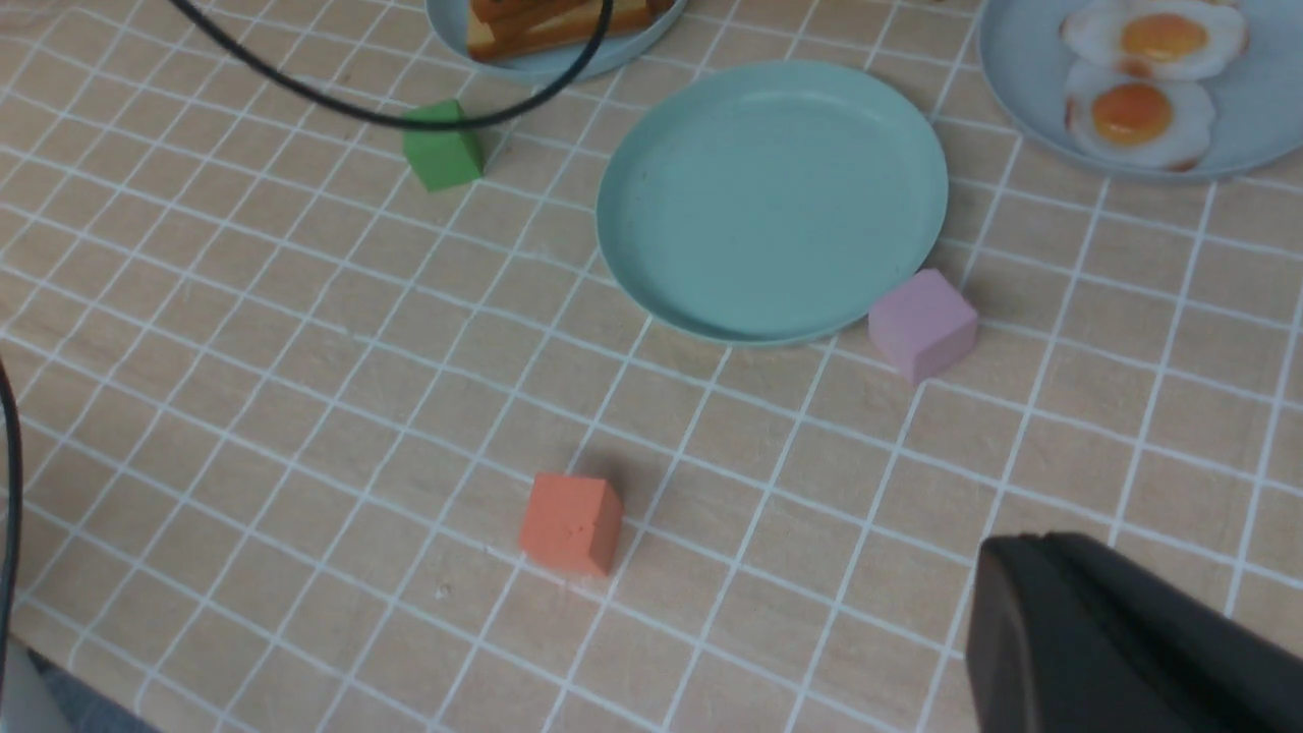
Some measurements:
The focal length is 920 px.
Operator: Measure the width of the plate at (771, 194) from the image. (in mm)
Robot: about 188 mm
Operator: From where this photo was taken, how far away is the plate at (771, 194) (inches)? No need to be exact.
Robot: about 20 in
